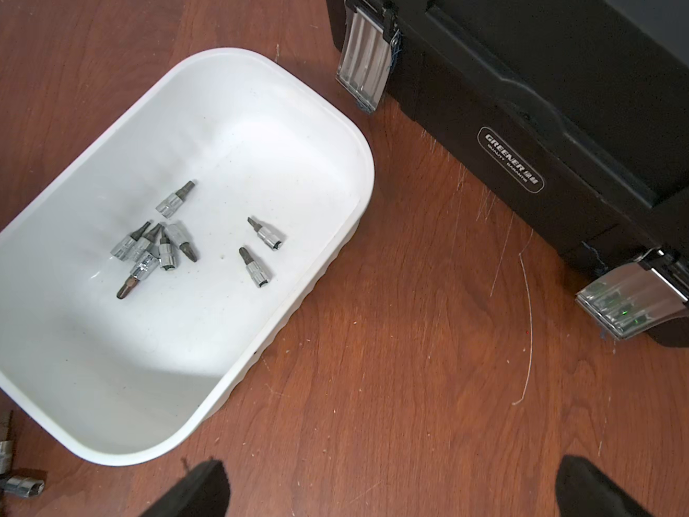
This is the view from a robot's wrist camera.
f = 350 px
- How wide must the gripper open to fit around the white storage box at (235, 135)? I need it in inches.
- 6.7 in
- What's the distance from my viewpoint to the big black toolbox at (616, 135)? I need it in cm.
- 18.1 cm
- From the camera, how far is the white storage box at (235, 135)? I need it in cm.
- 30.2 cm
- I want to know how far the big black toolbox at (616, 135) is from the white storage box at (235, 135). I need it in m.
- 0.282 m
